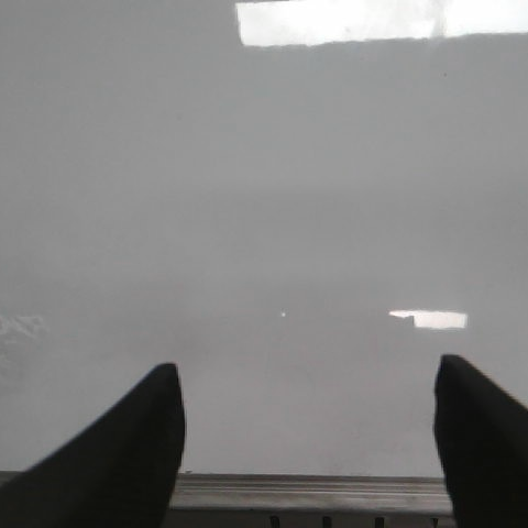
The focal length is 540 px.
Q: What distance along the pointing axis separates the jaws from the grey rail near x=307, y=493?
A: 13.6 centimeters.
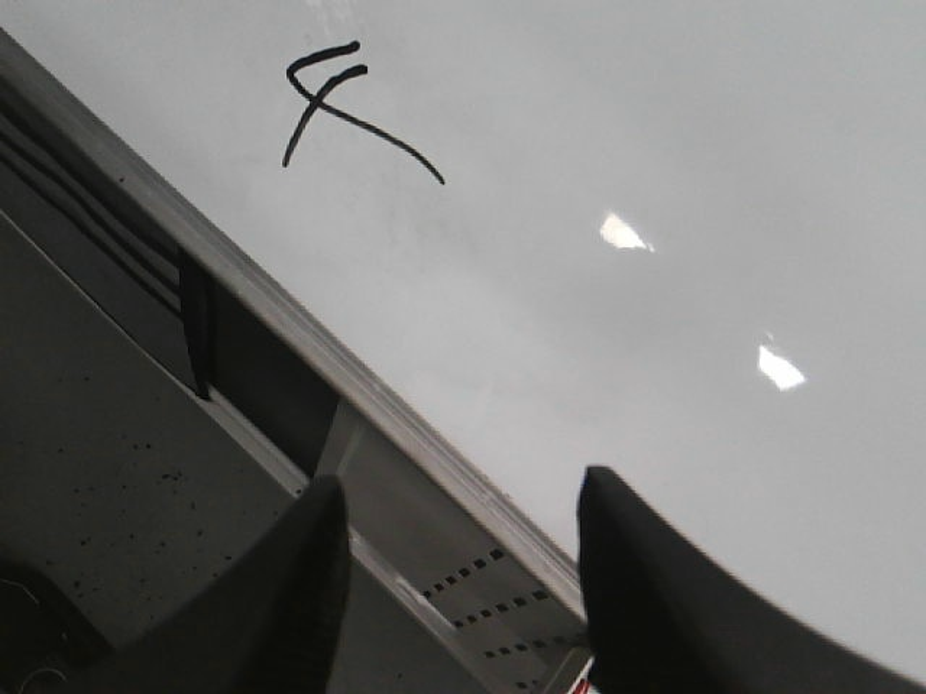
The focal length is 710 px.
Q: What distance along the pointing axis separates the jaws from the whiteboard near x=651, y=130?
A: 19.1 centimeters.
